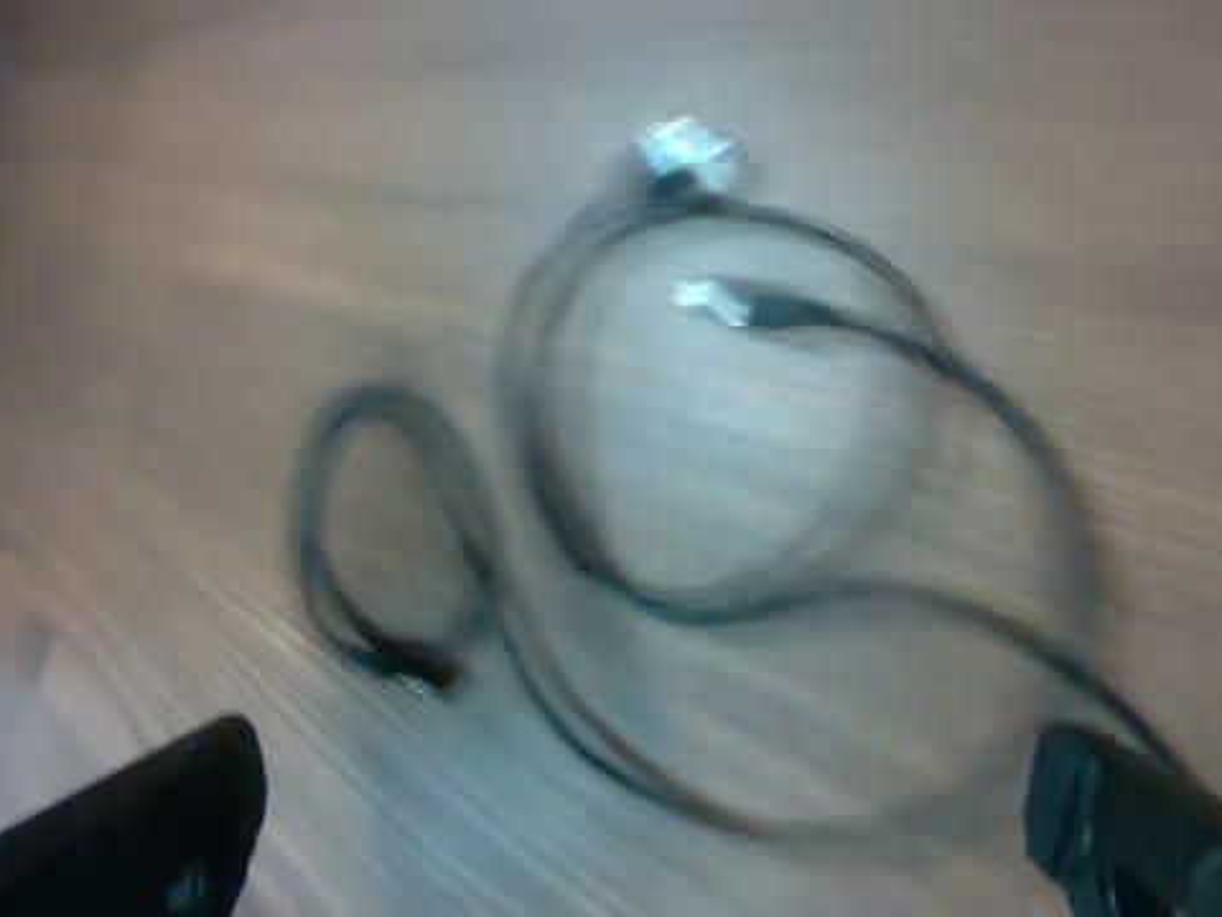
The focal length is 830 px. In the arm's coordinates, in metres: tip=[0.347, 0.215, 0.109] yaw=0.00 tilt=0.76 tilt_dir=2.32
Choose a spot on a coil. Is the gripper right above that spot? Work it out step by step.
Coil: at (314, 520)
Going straight down, the gripper lands at: (939, 646)
Offset right in the picture ≈ -0.256 m
Offset up in the picture ≈ 0.033 m
Picture right, in the arm's axes = (cos(yaw), sin(yaw)) = (cos(0.00), sin(0.00)) = (1.000, 0.000)
Picture up, in the arm's axes = (-sin(yaw), cos(yaw)) = (0.000, 1.000)
Move = offset right * picture right + offset up * picture up = -0.256 * (1.000, 0.000) + 0.033 * (0.000, 1.000) = (-0.256, 0.033) m
Target = tip + move = (0.347, 0.215) + (-0.256, 0.033) = (0.091, 0.248) m
Distance to move = sqrt((-0.256)^2 + 0.033^2) = 0.258 m
Lined up (within 0.02 m)? 0.258 >= 0.02, so no
